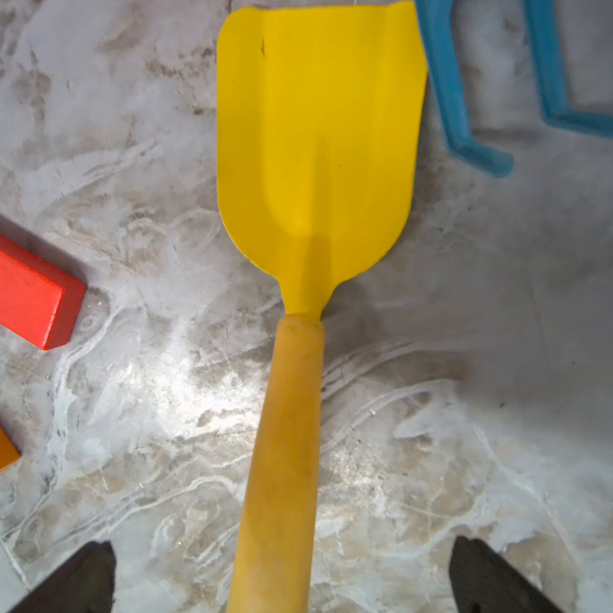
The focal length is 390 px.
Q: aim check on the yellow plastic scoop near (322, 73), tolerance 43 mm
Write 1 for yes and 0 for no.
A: 0
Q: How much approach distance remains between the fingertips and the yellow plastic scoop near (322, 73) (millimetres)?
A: about 97 mm
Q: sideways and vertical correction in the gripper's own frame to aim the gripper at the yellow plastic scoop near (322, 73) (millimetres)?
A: 11 mm right, 105 mm up
